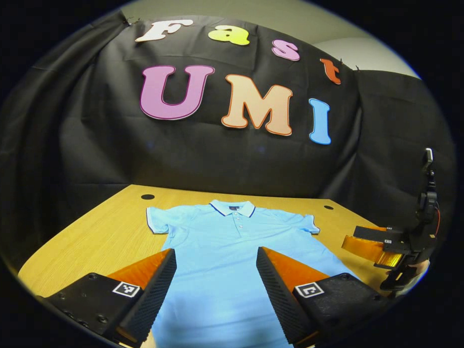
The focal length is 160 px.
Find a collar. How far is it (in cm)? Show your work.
Position in the image: (222, 206)
Edge pixels: (212, 207), (254, 209)
Apparent size = sqrt((254 - 212)**2 + (209 - 207)**2) = 42 px
Real size ~ 13.4 cm
Distance = focal length * real size / apparent size = 160 * 13.4 / 42 = 51.0 cm
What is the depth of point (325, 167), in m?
0.695
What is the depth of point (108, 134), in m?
0.536
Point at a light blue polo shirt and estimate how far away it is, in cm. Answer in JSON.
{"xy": [220, 299], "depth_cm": 16.9}
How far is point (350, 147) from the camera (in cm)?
62.3
